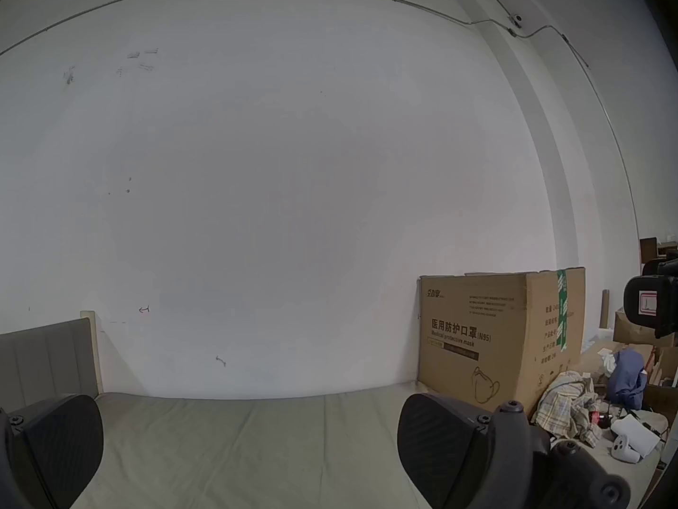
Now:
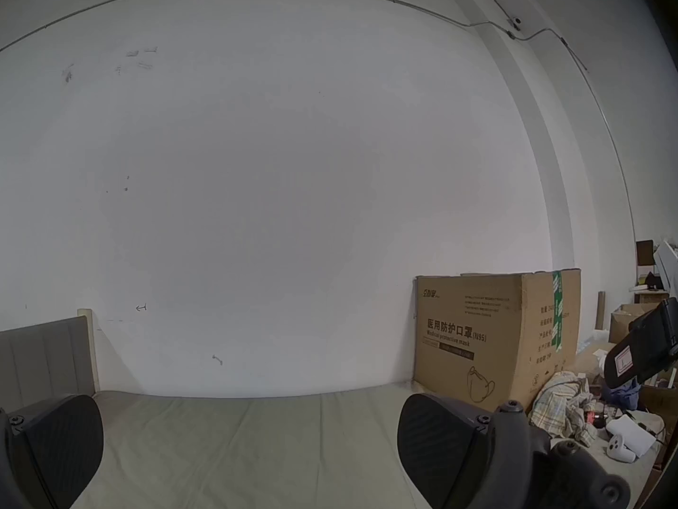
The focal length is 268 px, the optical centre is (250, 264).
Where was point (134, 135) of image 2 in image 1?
[136, 137]
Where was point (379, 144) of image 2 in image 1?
[381, 143]
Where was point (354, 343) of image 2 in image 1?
[358, 343]
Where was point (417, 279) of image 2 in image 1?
[421, 279]
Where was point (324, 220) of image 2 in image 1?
[327, 220]
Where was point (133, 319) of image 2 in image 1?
[136, 320]
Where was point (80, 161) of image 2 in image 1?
[83, 163]
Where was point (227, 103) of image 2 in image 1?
[228, 104]
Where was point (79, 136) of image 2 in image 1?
[81, 138]
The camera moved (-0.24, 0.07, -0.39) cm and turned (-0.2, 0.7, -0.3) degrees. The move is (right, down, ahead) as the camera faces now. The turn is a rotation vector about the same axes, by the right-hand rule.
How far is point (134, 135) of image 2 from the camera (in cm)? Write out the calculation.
Match in image 1: (136, 137)
Lens distortion: too large to triangulate
Estimated depth ≈ 116.9 cm
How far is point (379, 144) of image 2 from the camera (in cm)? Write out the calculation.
Match in image 1: (381, 143)
Lens distortion: too large to triangulate
Estimated depth ≈ 115.8 cm
